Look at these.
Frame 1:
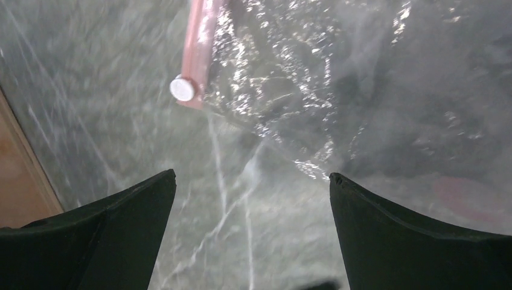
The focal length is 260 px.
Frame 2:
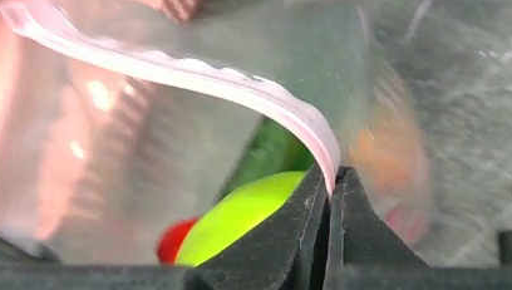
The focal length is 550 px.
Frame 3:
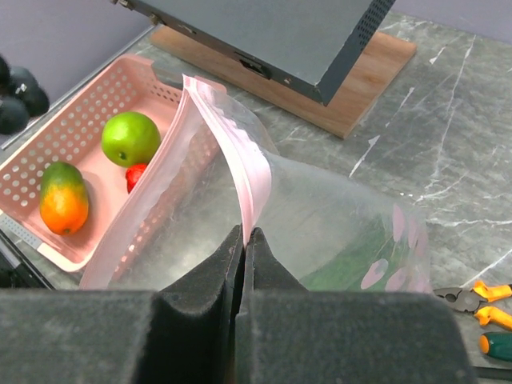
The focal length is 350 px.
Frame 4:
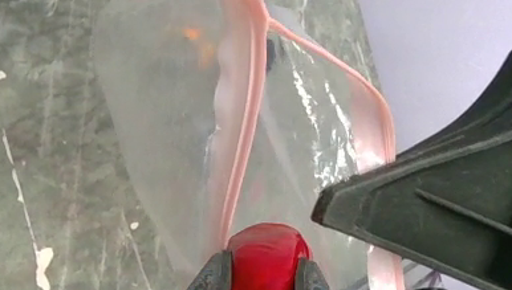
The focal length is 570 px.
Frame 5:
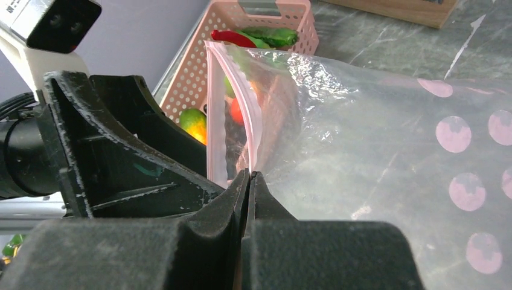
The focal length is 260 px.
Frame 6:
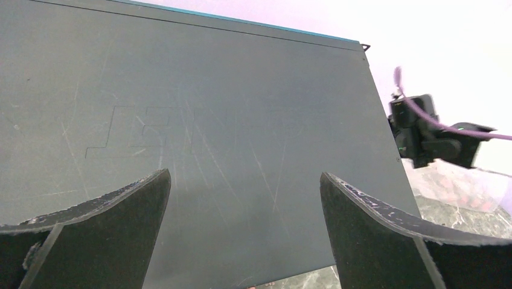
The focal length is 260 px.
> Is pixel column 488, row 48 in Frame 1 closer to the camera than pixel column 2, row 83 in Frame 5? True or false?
True
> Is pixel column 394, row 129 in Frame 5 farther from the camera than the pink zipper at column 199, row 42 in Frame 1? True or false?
True
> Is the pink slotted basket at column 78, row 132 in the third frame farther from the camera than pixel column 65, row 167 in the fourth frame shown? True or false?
True
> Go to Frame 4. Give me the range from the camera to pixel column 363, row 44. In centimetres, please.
About 85.8 cm
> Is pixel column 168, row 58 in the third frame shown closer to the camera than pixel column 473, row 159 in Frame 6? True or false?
False
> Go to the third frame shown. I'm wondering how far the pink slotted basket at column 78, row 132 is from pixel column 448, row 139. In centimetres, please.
About 54.3 cm
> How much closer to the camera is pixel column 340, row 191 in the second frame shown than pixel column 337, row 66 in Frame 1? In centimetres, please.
2.1 cm
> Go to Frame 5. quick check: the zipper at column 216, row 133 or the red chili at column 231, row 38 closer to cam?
The zipper
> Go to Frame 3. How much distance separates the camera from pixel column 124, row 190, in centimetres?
About 50.8 cm
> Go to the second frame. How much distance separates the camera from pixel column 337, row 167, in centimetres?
About 13.4 cm
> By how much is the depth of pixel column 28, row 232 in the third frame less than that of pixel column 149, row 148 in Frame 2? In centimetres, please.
10.0 cm
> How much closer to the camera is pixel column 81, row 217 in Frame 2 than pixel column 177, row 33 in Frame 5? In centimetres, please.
16.4 cm
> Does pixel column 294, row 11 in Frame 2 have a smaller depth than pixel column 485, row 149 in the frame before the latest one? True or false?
False
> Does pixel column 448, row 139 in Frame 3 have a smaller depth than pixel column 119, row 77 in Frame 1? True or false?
False
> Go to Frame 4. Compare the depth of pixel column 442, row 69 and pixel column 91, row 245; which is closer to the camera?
Pixel column 91, row 245
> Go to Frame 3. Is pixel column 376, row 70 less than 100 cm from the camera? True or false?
True
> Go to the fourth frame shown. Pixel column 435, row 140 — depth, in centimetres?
About 21.4 cm
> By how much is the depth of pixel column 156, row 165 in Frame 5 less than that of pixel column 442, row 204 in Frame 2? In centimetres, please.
29.8 cm
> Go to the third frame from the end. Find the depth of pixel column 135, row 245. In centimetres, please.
About 44.7 cm
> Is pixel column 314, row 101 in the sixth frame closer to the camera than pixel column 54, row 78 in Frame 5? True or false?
False
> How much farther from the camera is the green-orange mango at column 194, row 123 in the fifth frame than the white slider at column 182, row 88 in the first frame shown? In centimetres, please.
26.7 cm
